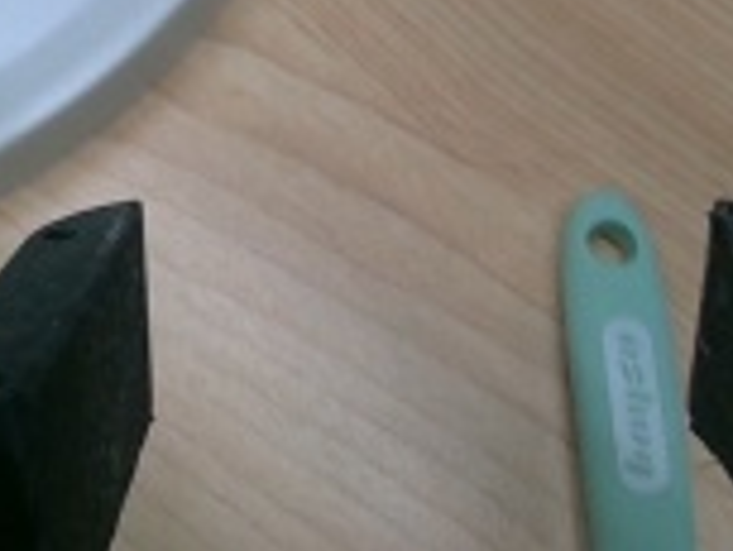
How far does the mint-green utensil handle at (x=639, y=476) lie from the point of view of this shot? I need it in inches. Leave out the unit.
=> 5.7
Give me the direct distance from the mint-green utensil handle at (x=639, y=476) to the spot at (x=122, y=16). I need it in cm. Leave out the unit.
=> 10.1
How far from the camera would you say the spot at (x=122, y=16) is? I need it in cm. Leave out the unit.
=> 15.7
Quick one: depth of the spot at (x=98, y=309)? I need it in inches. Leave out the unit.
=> 3.3
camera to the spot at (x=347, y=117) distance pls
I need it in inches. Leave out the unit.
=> 6.6
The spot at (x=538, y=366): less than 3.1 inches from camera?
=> Nope.
